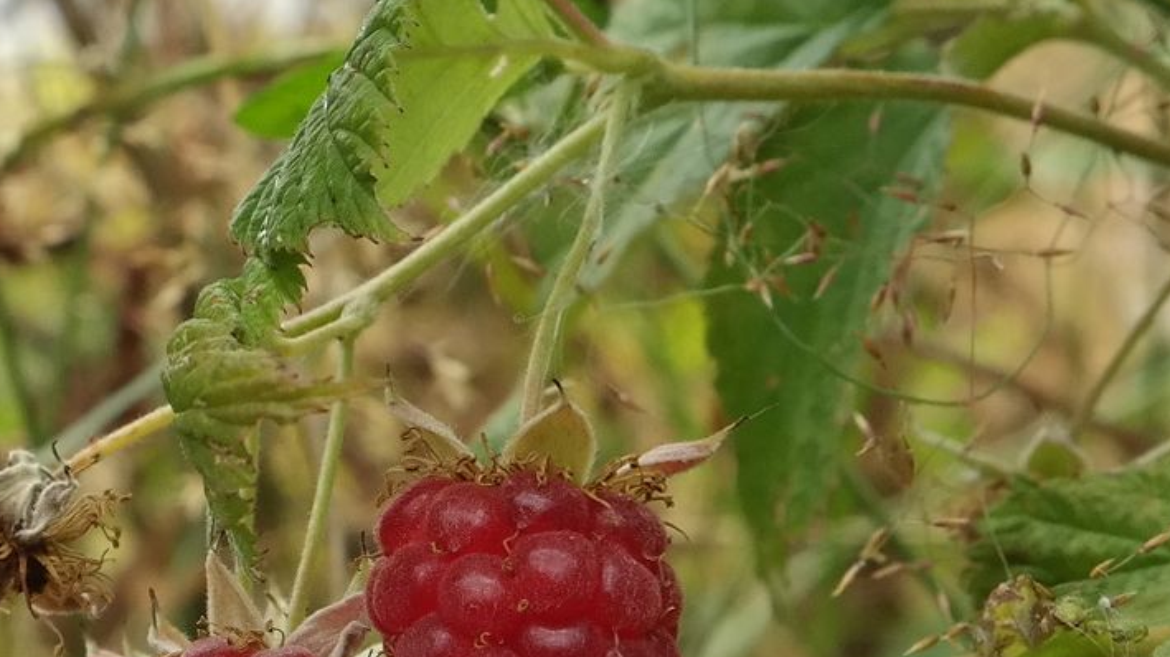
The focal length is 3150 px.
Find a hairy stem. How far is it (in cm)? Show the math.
Location: (575, 258)
Edge pixels: (523, 416), (626, 86)
Span in pixels = √((626 - 523)² + (416 - 86)²) = 346 px
Actual span ≈ 1.7 cm
Depth = focal length · actual span / span in pixels = 3150 · 1.7 / 346 = 15.5 cm
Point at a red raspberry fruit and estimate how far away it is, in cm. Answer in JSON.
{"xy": [525, 638], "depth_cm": 14.8}
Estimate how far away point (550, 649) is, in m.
0.15
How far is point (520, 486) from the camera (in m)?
0.15
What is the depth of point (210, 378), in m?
0.14
